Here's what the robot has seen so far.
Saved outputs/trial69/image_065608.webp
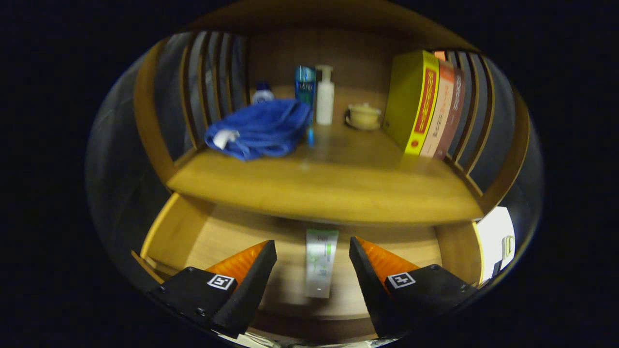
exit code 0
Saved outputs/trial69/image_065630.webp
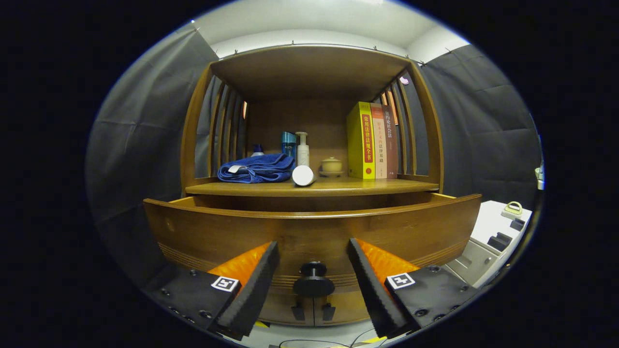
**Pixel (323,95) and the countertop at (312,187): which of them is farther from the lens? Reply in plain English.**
I'd go with pixel (323,95).

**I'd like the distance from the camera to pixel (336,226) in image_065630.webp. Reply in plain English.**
The camera is 0.147 metres from pixel (336,226) in image_065630.webp.

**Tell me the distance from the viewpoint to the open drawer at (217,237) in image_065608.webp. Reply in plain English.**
Its depth is about 0.240 metres.

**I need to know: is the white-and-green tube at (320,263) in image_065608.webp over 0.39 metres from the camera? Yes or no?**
No.

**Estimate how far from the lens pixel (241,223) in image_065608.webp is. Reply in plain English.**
Close to 0.271 metres.

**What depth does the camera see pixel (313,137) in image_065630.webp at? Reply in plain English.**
Around 0.652 metres.

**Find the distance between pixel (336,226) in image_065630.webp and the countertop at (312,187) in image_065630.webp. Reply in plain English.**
approx 0.151 metres

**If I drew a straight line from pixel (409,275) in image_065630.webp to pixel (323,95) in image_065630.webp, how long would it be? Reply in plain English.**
My estimate is 0.724 metres.

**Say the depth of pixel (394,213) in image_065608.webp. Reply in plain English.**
Around 0.178 metres.

